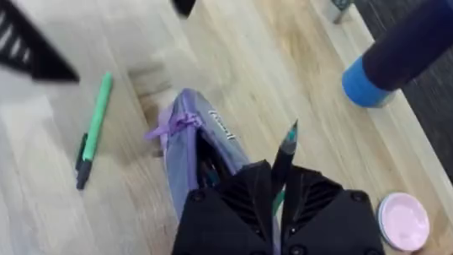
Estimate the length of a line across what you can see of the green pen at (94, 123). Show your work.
True size ≈ 14.4 cm
Edge pixels: (77, 188), (108, 72)
Size in pixels = √((108 − 77)² + (188 − 72)²) = 120 px
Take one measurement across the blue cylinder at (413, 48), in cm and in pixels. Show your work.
True size ≈ 6.6 cm
Edge pixels: (393, 26), (428, 65)
Size in pixels = √((428 − 393)² + (65 − 26)²) = 52 px
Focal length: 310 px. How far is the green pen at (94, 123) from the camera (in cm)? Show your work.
Distance from the camera = focal length × true size / size in pixels = 310 × 14.4 / 120 = 37.2 cm
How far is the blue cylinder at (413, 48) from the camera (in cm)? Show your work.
Distance from the camera = focal length × true size / size in pixels = 310 × 6.6 / 52 = 39.3 cm
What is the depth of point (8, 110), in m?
0.340
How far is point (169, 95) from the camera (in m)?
0.401
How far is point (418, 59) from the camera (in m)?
0.381
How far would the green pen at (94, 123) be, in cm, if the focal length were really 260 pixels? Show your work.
Distance from the camera = focal length × true size / size in pixels = 260 × 14.4 / 120 = 31.2 cm
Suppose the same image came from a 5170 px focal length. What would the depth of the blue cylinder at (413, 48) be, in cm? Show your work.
Distance from the camera = focal length × true size / size in pixels = 5170 × 6.6 / 52 = 656.2 cm
